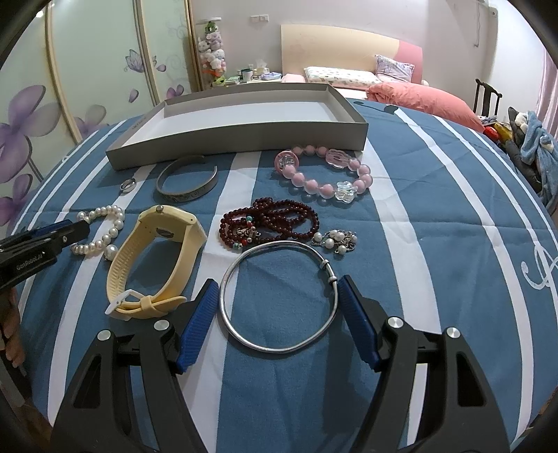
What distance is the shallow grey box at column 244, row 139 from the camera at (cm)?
About 20.9 centimetres.

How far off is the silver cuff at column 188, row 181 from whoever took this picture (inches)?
About 7.7 inches.

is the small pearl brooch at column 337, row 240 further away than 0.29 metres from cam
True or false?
False.

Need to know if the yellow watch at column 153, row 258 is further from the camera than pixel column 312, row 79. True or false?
False.

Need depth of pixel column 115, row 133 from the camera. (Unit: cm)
About 34.7 centimetres.

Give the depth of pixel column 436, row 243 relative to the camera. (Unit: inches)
About 5.4 inches.

